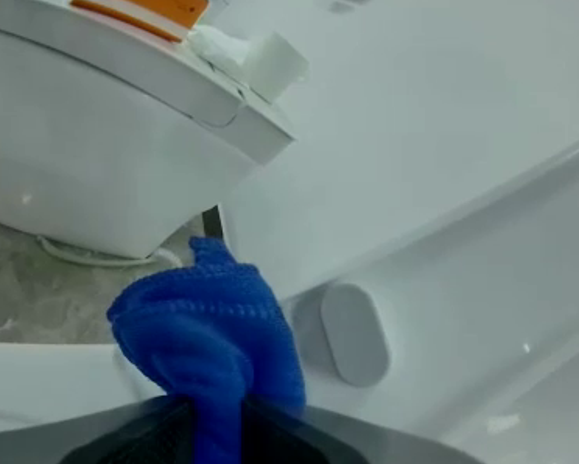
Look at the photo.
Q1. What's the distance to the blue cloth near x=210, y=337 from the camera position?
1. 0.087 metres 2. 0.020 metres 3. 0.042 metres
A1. 1. 0.087 metres

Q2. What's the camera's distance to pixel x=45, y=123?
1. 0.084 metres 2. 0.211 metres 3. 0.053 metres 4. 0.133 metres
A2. 2. 0.211 metres

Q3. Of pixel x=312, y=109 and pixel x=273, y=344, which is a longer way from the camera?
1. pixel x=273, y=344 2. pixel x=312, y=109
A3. 2. pixel x=312, y=109

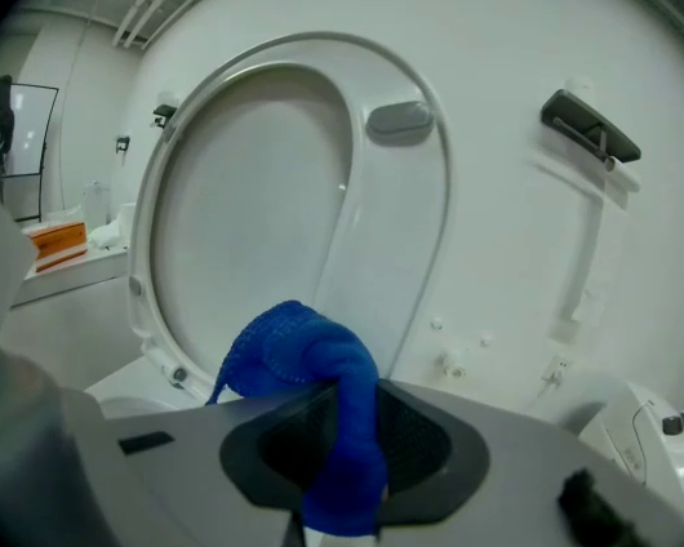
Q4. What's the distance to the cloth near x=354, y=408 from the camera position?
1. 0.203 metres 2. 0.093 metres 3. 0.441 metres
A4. 2. 0.093 metres

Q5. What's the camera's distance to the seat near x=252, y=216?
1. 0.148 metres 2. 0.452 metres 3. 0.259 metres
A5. 1. 0.148 metres

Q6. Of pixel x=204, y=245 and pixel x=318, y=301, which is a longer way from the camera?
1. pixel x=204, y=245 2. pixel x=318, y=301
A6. 1. pixel x=204, y=245

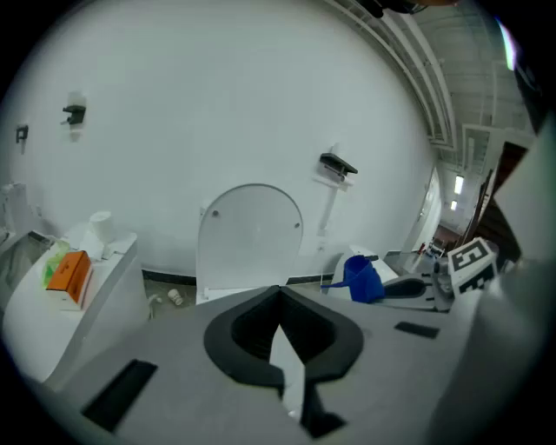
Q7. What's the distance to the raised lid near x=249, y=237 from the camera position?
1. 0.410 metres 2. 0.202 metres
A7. 1. 0.410 metres

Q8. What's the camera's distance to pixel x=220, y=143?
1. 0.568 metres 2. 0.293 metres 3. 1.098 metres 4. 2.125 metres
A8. 1. 0.568 metres

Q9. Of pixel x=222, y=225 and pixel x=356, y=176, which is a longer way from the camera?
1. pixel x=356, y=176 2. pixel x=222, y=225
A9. 1. pixel x=356, y=176

